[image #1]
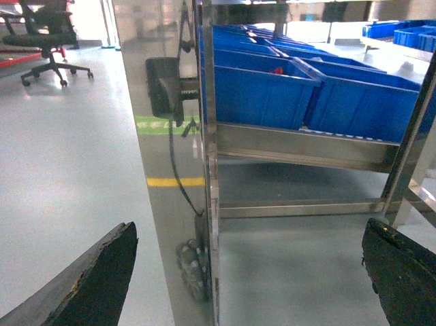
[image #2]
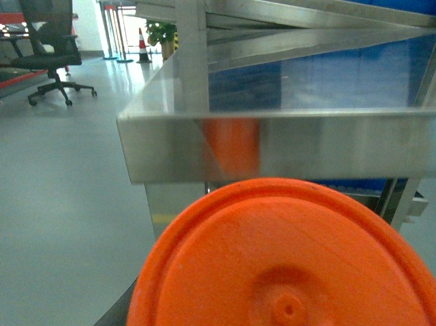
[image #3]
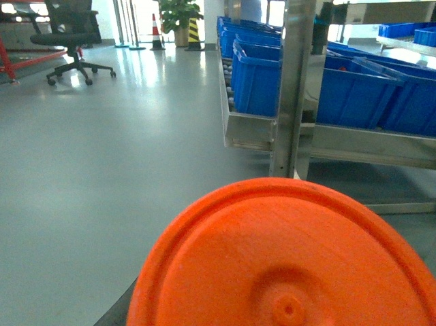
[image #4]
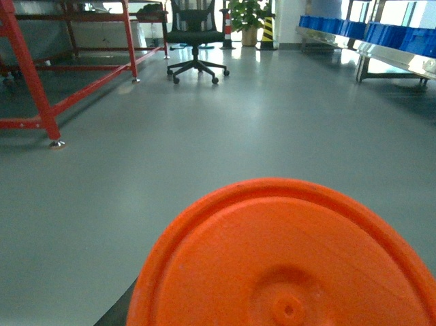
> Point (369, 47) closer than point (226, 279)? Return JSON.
{"result": false}
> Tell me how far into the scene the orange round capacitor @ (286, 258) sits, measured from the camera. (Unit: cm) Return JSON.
{"result_cm": 8.0}
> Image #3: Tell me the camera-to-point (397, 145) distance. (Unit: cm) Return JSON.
{"result_cm": 84.9}
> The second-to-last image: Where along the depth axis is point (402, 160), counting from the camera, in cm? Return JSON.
{"result_cm": 88.2}
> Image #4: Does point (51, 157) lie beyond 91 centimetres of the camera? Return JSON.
{"result": true}
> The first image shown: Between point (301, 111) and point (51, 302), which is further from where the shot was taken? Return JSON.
{"result": "point (301, 111)"}
